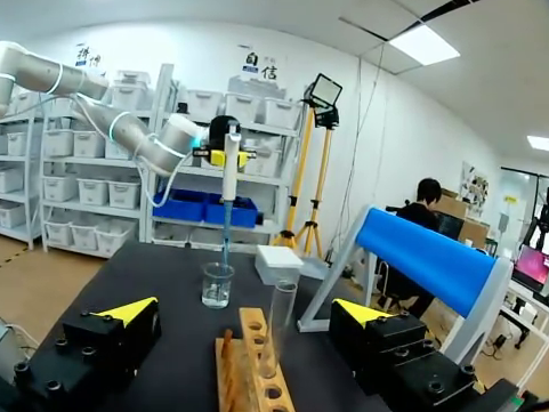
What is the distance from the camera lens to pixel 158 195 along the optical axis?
1921 millimetres

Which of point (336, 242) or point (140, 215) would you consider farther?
point (336, 242)

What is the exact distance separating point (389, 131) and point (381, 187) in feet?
2.38

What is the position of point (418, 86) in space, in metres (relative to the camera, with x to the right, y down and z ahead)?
(2.088, -1.703, 2.673)

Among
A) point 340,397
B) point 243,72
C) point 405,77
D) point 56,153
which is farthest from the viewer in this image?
point 405,77

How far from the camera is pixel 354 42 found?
84.04 inches

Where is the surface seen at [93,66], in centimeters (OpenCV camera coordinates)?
(-194.4, -161.4, 177.3)

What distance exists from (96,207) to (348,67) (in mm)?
3057

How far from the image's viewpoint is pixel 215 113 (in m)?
1.84

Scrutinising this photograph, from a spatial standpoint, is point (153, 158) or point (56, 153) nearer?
point (153, 158)

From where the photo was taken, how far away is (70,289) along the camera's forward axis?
1247 mm

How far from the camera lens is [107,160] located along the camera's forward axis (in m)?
1.62

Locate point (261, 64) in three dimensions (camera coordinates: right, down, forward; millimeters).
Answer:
(-94, -1502, 2242)

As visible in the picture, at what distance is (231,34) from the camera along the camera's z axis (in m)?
2.10

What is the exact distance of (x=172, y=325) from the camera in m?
0.38

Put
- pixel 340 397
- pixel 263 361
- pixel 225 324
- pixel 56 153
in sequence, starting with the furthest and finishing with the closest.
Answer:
pixel 56 153, pixel 225 324, pixel 340 397, pixel 263 361

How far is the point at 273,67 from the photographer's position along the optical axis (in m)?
2.28

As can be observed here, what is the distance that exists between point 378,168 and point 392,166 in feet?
0.79

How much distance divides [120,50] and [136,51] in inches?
8.32

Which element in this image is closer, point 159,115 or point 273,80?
point 159,115

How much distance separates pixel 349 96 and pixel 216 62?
1.53m

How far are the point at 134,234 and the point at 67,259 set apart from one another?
29.64 inches

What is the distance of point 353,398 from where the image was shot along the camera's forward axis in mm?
269
